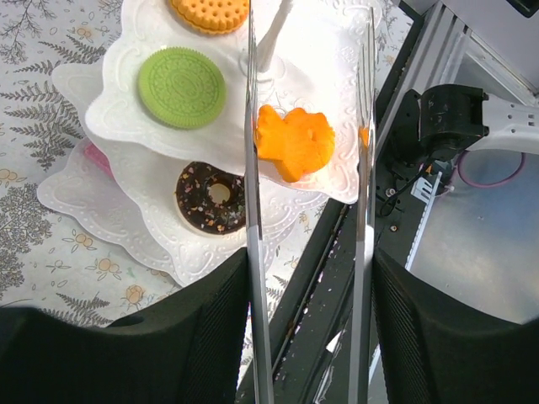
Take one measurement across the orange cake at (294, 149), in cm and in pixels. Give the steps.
Real span ≈ 4.5 cm
Edges: (291, 182), (298, 107)
Apparent span = √((298 - 291)² + (182 - 107)²) = 75 px
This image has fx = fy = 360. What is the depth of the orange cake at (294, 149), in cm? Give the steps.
Distance = focal length × real span / apparent span = 360 × 4.5 / 75 = 21.6 cm
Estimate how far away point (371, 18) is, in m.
0.247
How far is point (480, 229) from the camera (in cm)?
62.3
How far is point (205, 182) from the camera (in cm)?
29.1
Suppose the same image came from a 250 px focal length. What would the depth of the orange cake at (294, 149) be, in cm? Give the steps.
Distance = focal length × real span / apparent span = 250 × 4.5 / 75 = 15.0 cm
